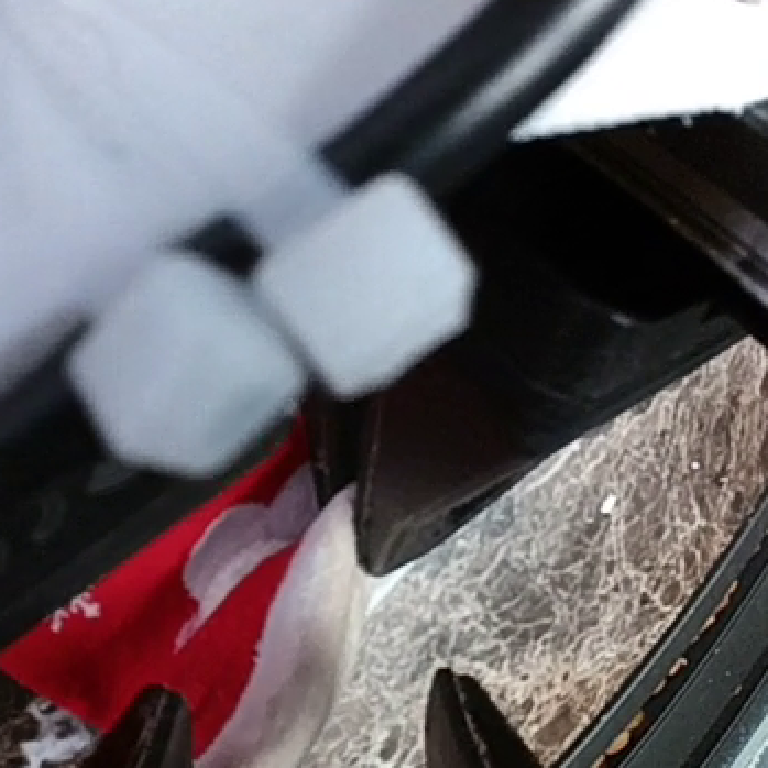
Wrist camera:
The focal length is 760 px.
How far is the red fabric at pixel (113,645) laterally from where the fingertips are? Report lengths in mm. That's 33 millimeters to the left.
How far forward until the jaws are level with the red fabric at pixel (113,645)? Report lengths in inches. About 1.0 inches.
